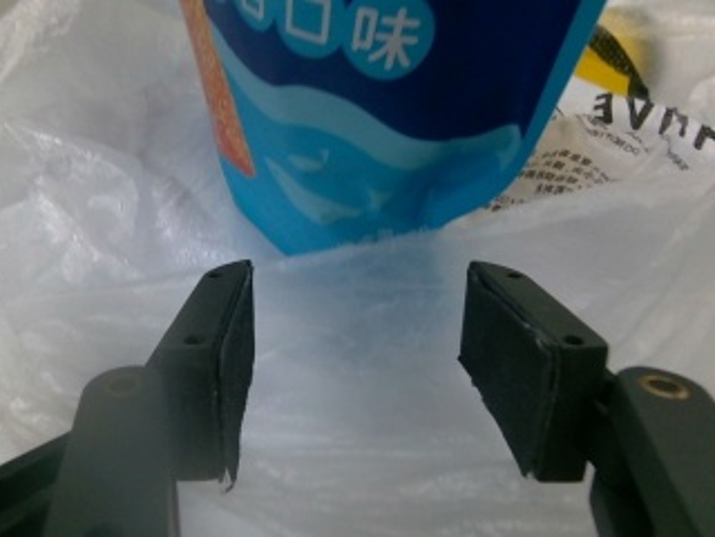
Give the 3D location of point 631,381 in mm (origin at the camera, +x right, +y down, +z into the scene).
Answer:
(37, 16, 70)

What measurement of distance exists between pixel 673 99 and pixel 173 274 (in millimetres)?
218

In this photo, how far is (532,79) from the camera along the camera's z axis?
86mm

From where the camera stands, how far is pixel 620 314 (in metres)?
0.16

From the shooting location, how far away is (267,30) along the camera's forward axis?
0.319 feet

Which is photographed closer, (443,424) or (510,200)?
(443,424)

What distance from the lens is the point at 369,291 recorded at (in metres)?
0.17

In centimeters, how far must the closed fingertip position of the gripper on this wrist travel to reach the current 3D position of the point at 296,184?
3.6

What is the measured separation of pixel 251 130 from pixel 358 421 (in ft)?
0.30

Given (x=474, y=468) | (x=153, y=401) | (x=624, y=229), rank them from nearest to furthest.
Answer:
(x=153, y=401) < (x=474, y=468) < (x=624, y=229)

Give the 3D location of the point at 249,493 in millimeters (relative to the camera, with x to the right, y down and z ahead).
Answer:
(-31, 65, 137)

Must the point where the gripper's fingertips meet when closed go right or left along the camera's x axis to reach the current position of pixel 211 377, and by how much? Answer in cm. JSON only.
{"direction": "left", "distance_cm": 2.1}

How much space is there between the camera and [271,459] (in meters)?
0.14

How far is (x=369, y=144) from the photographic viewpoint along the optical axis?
10.5 centimetres

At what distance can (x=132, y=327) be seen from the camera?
16.7 cm

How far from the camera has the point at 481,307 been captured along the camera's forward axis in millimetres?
97

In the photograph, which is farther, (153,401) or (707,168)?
(707,168)

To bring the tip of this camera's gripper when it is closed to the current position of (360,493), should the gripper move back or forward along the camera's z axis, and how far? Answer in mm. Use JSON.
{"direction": "forward", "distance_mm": 23}

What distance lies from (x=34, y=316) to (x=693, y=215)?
0.24m

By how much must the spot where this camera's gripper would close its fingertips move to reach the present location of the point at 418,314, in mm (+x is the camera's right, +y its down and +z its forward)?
(21, 9, 52)

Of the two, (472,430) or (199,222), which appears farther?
(199,222)

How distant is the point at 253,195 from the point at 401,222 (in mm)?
58

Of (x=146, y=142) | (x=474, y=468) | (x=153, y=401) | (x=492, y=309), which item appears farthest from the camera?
(x=146, y=142)

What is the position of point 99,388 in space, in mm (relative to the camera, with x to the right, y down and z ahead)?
(-35, 16, 63)

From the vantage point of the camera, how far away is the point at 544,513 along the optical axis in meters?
0.13

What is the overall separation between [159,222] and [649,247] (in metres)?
0.18

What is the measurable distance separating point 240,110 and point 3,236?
137 millimetres
